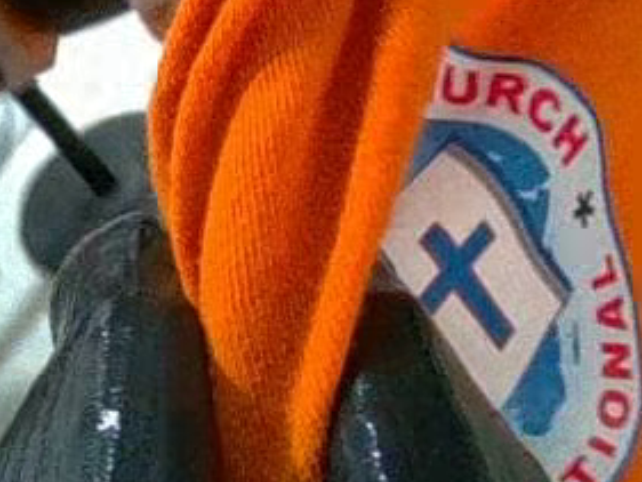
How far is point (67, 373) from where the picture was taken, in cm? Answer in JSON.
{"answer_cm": 6.5}
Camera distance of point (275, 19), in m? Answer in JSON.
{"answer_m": 0.068}
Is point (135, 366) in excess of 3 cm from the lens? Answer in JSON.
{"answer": true}
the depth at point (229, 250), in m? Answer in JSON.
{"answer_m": 0.067}
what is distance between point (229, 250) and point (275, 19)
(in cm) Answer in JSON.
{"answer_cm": 1.7}
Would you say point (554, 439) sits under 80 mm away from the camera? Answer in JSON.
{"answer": false}
